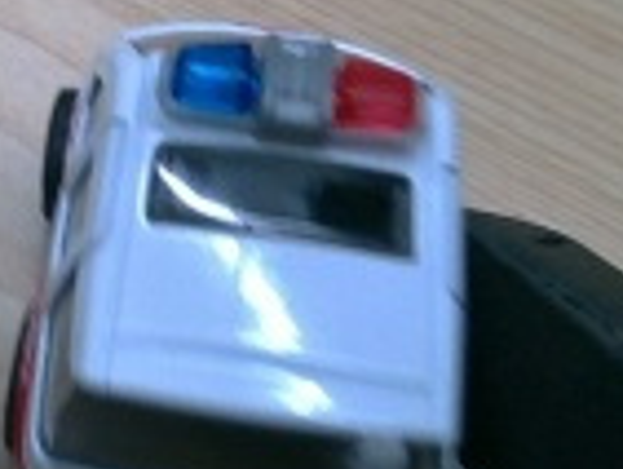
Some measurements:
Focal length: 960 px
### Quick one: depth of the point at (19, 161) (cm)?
Estimated at 12.0 centimetres.

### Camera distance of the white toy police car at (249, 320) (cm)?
The depth is 8.5 centimetres.

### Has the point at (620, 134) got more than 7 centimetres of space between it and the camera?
yes

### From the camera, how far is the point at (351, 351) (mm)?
About 83 millimetres.

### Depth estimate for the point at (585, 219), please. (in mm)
135 millimetres, roughly.

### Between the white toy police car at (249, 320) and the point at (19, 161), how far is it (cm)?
It's about 5.1 centimetres.

